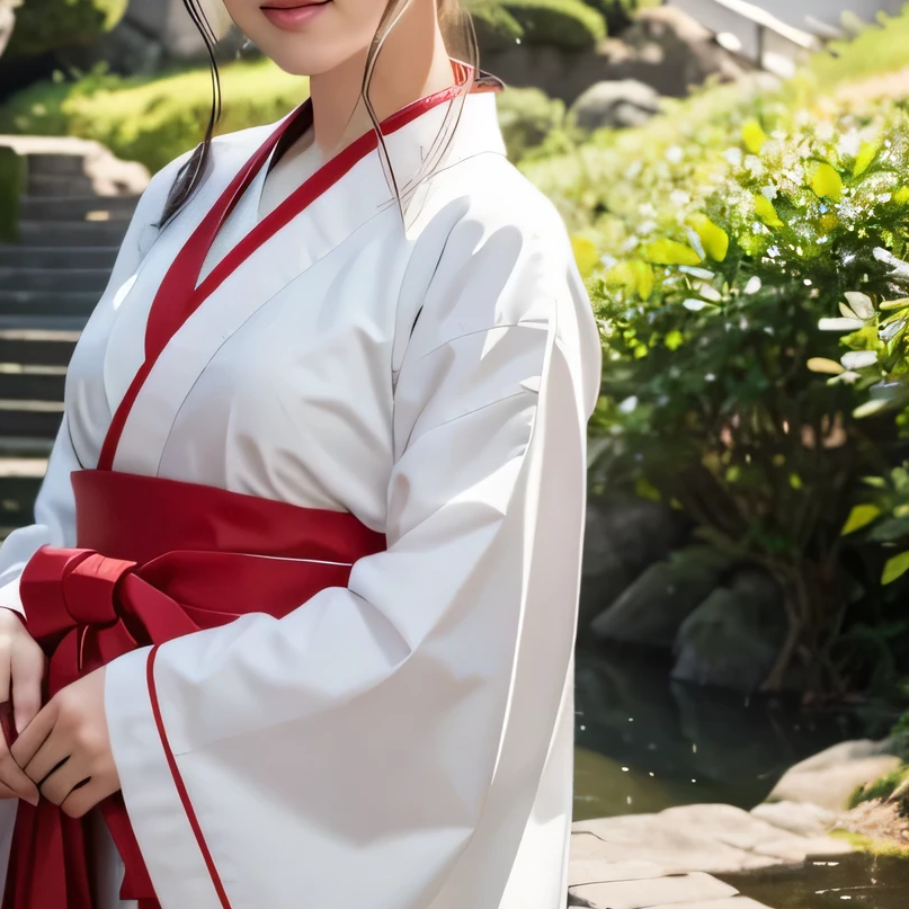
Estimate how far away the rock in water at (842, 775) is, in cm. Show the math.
Edges: (770, 802), (887, 743)
True size ≈ 31.2 cm
Size in pixels = √((887 - 770)² + (802 - 743)²) = 131 px
Focal length ≈ 1690 px
Depth = focal length · true size / size in pixels = 1690 · 31.2 / 131 = 402.5 cm
